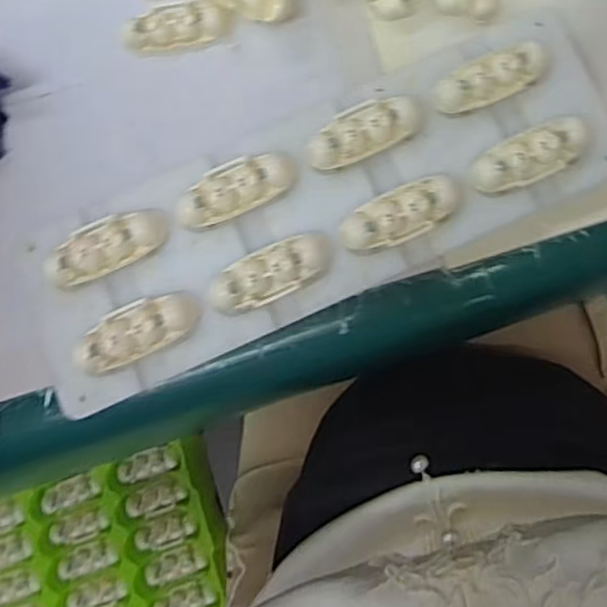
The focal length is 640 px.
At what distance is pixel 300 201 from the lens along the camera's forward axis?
335mm

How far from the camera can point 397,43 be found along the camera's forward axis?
337 millimetres

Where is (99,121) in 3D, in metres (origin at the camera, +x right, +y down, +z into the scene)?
(-0.114, -0.107, 0.360)

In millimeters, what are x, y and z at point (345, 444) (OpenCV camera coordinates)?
(31, 81, 447)

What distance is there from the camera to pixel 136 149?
1.161 feet

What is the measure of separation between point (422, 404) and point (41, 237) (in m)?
0.259

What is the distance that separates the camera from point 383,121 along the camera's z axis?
31.1 centimetres

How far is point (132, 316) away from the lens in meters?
0.344

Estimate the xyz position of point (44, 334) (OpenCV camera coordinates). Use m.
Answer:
(-0.130, 0.008, 0.360)

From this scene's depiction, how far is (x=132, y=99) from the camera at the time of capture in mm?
357

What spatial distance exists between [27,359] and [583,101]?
0.323 meters

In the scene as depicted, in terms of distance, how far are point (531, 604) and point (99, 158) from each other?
296 millimetres

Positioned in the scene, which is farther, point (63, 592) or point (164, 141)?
point (63, 592)

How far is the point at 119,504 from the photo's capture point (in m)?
0.700

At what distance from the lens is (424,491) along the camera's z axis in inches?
15.13

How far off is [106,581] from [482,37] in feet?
2.047

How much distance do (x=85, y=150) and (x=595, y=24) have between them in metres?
0.296

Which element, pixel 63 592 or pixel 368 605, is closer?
pixel 368 605

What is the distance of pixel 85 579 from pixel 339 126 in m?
0.562

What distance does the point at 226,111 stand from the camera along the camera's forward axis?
0.348 meters
